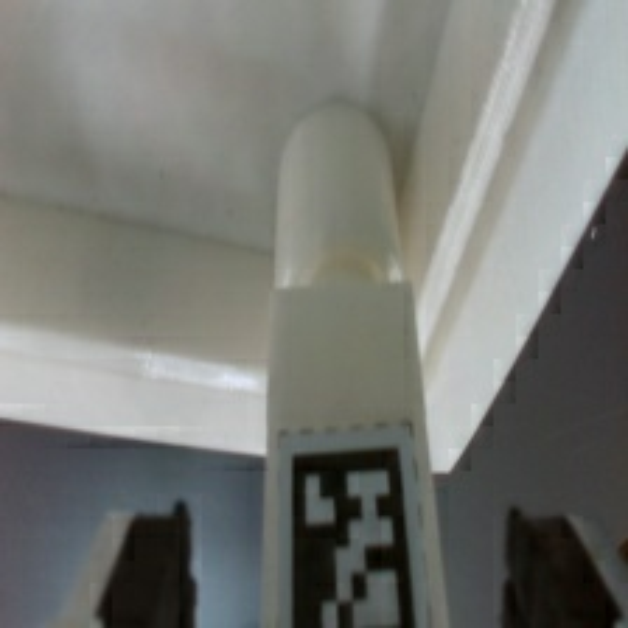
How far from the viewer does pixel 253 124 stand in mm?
119

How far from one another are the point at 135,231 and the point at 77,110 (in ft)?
0.081

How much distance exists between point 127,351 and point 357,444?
6.9 centimetres

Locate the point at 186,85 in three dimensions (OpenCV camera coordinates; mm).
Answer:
(-34, -32, 114)

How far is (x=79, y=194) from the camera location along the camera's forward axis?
0.129 meters

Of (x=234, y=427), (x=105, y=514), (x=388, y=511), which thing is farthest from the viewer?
(x=105, y=514)

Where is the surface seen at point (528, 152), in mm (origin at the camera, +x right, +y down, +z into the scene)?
(42, -18, 90)

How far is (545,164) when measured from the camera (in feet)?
0.299

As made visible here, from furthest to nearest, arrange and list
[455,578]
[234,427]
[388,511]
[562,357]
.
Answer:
[455,578] → [562,357] → [234,427] → [388,511]

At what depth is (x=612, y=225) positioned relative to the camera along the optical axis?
0.142 metres

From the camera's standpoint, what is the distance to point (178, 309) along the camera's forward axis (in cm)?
12.5

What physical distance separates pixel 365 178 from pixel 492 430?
4.72 inches

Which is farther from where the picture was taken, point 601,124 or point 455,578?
point 455,578

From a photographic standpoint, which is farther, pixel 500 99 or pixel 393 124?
pixel 393 124

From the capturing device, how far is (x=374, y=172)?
11.0 cm

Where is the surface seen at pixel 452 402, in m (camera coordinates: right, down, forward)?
(0.039, 0.015, 0.130)

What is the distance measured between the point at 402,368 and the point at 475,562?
20.7 centimetres

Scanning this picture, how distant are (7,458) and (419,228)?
0.639 ft

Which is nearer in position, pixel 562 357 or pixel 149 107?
pixel 149 107

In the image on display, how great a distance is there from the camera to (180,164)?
0.409ft

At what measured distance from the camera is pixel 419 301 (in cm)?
11.3

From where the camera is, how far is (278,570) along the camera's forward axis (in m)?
0.072

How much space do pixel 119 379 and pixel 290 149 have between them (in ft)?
0.197
